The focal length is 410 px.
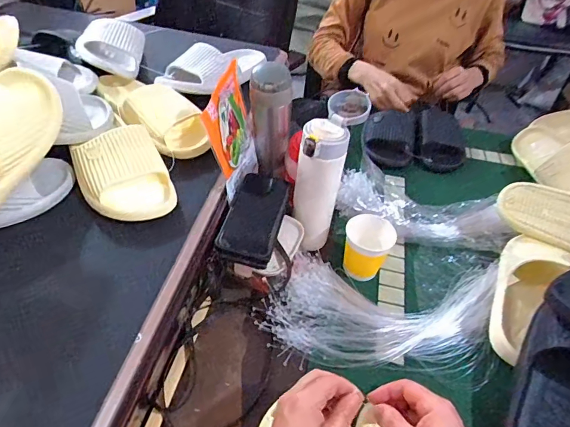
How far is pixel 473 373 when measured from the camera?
53.4 centimetres

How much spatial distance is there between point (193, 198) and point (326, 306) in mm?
239

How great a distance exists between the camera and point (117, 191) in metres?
0.528

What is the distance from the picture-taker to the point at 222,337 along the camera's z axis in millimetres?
536

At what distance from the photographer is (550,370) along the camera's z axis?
0.476 metres

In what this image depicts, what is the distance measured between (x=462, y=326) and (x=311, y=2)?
6.561 feet

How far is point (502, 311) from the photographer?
538 millimetres

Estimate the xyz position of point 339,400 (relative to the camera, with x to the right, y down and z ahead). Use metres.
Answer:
(0.053, 0.179, 0.392)

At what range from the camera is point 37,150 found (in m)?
0.486

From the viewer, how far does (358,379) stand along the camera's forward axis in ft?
1.698

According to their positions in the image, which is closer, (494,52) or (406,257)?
(406,257)

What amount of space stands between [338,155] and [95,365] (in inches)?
14.79

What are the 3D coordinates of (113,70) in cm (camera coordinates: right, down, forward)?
(-29.7, -24.9, 71.0)

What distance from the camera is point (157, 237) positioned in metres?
0.519

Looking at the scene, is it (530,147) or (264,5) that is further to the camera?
(264,5)

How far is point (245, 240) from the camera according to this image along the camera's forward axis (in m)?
0.555

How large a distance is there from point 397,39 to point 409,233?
577mm

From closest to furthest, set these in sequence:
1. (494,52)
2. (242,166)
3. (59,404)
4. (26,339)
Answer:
1. (59,404)
2. (26,339)
3. (242,166)
4. (494,52)

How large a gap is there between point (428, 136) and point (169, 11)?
98.0 cm

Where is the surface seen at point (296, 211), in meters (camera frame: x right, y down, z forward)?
(0.018, -0.003, 0.607)

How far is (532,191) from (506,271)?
0.127 meters

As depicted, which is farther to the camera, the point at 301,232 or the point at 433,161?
the point at 433,161

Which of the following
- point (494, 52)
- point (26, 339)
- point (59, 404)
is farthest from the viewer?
point (494, 52)
